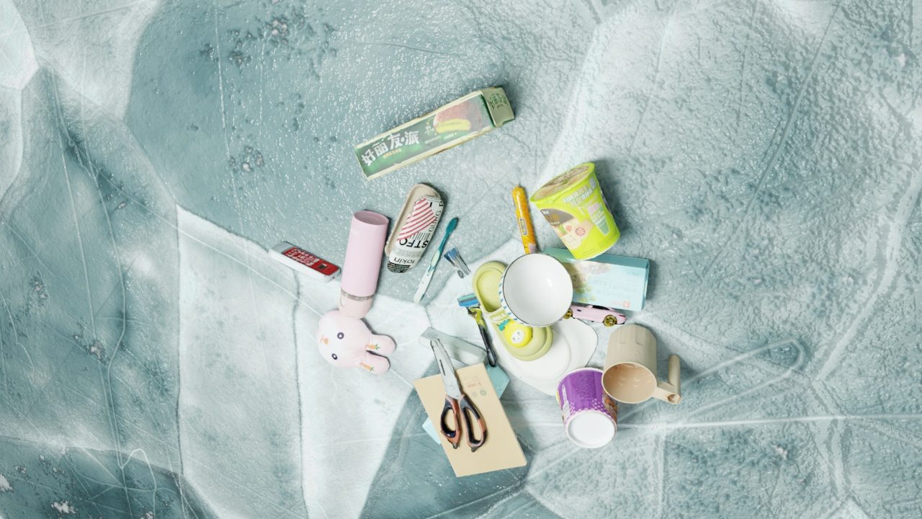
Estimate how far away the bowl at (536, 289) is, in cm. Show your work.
Opposite edges: (498, 289), (573, 289)
True size across the line of sight ≈ 11.8 cm
Apparent size = 573 - 498 = 75 px
Focal length ≈ 660 px
Depth = focal length * true size / apparent size = 660 * 11.8 / 75 = 103.8 cm
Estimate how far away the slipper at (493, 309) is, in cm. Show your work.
Opposite edges: (478, 267), (541, 357)
True size across the line of sight ≈ 18.5 cm
Apparent size = sqrt((541 - 478)^2 + (357 - 267)^2) = 110 px
Depth = focal length * true size / apparent size = 660 * 18.5 / 110 = 111.0 cm
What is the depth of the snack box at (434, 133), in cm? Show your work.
Opposite edges: (360, 165), (508, 99)
True size across the line of sight ≈ 25.9 cm
Apparent size = sqrt((508 - 360)^2 + (165 - 99)^2) = 162 px
Depth = focal length * true size / apparent size = 660 * 25.9 / 162 = 105.5 cm
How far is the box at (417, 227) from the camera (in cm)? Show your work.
Opposite edges: (432, 187), (394, 273)
True size across the line of sight ≈ 16.5 cm
Apparent size = sqrt((432 - 394)^2 + (273 - 187)^2) = 94 px
Depth = focal length * true size / apparent size = 660 * 16.5 / 94 = 115.9 cm
